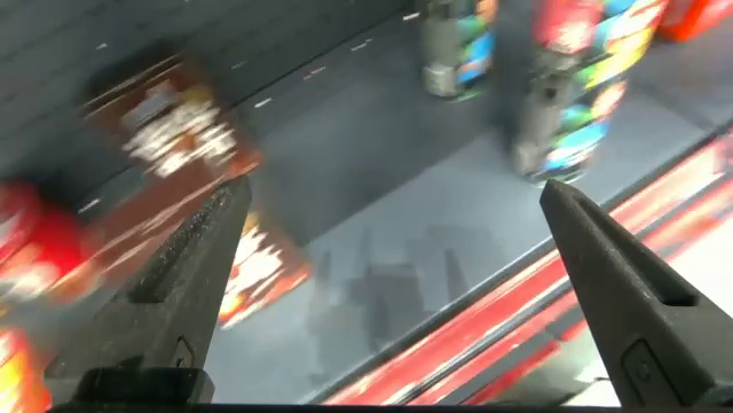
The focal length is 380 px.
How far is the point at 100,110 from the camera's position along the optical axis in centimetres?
29.4

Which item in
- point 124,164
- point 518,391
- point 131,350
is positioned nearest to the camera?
point 131,350

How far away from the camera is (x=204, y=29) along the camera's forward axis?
33.9 centimetres

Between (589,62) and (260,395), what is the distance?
33.9cm

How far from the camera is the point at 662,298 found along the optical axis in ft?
0.268

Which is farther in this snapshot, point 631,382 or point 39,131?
point 39,131

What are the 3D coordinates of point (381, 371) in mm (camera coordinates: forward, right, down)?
(301, 11, 128)

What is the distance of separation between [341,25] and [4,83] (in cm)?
29.9

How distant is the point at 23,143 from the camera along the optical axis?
1.075 ft

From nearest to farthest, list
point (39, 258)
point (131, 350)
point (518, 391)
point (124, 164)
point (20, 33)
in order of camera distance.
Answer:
point (131, 350) → point (20, 33) → point (39, 258) → point (124, 164) → point (518, 391)

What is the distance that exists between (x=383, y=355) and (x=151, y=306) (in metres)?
0.253

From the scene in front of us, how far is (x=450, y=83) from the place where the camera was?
39.3 centimetres

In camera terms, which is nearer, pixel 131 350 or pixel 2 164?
pixel 131 350

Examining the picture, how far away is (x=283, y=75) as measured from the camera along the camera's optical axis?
41.3 cm

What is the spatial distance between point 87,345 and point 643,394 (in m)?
0.111

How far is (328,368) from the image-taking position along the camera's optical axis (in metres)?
0.306

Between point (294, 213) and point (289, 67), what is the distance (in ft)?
0.530

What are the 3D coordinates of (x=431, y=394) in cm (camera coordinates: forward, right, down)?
(33.1, 5.5, 16.1)

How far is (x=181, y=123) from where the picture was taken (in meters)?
0.338

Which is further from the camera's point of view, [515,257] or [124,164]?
[124,164]

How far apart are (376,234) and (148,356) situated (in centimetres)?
29.4

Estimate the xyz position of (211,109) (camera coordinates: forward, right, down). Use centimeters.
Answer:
(34.5, -14.6, -9.4)

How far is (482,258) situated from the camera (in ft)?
1.073
